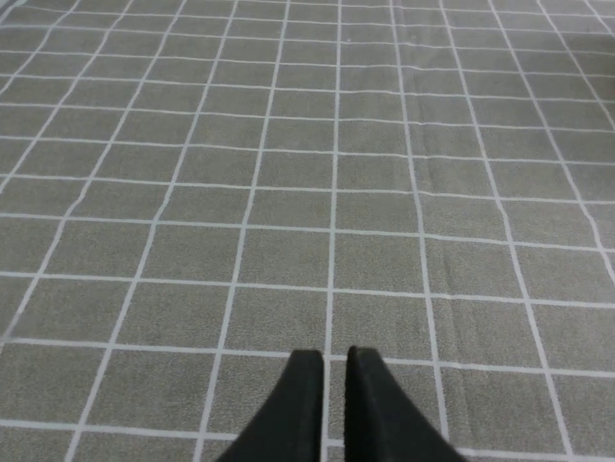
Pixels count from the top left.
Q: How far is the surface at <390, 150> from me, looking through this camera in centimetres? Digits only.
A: 37.1
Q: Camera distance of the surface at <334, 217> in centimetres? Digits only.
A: 32.3
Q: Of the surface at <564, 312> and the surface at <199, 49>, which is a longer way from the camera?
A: surface at <199, 49>
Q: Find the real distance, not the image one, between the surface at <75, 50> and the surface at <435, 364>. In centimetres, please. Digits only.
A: 37.8
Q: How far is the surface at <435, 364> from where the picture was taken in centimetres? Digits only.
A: 25.3
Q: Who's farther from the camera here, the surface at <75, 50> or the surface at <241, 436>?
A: surface at <75, 50>
